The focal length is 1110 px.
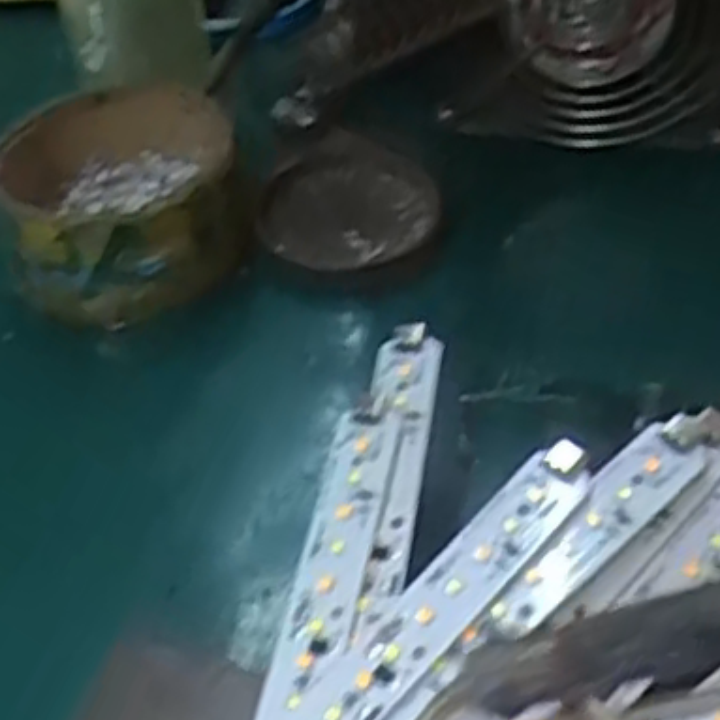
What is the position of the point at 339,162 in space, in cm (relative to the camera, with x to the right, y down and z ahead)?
(-0.8, -7.2, 40.8)

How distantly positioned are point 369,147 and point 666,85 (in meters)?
0.107

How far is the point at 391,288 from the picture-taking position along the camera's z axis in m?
0.372

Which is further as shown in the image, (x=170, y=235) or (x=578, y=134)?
(x=578, y=134)

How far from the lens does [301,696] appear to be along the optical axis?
0.832 ft

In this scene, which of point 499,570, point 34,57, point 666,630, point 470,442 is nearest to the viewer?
point 666,630

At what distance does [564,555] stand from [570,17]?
19.8 cm

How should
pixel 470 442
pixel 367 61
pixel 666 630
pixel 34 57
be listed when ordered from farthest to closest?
pixel 34 57 → pixel 367 61 → pixel 470 442 → pixel 666 630

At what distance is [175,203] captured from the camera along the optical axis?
0.356m

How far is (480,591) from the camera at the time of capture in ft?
0.841

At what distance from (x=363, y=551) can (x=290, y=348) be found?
0.332 ft

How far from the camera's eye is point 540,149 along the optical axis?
41.8 cm

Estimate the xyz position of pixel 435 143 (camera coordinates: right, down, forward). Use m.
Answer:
(0.029, -0.083, 0.427)

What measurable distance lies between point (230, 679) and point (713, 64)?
0.867ft

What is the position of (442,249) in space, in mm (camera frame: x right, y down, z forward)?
(29, -39, 388)

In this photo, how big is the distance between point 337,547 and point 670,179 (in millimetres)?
218

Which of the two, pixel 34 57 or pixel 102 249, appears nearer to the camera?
pixel 102 249

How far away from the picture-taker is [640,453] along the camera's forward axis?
27.1 cm

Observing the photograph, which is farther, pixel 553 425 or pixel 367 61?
pixel 367 61

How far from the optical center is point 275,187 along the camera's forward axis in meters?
0.396

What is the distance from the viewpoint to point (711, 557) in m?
0.262

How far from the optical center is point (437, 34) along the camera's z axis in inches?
14.68
